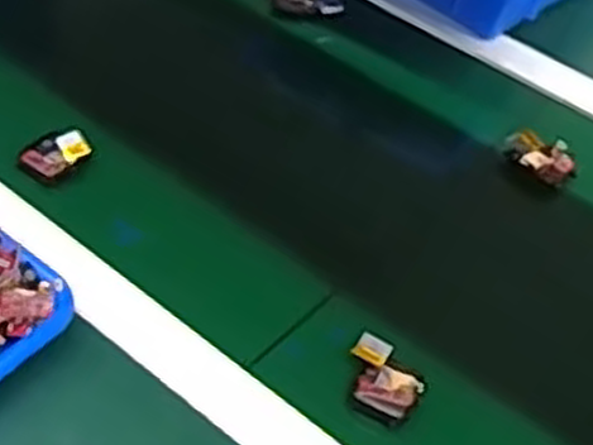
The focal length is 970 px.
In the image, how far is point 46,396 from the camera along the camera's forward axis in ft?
1.721

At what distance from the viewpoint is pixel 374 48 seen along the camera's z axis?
0.860 metres

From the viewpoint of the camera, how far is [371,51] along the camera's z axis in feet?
2.823

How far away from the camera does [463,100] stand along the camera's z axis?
0.888 m

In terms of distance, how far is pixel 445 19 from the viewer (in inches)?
33.89

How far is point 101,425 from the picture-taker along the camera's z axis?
526 mm

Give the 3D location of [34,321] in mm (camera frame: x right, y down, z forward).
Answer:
(-150, 57, 539)

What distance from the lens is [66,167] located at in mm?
660

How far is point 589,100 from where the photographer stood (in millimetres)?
852

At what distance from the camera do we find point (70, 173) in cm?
66.0
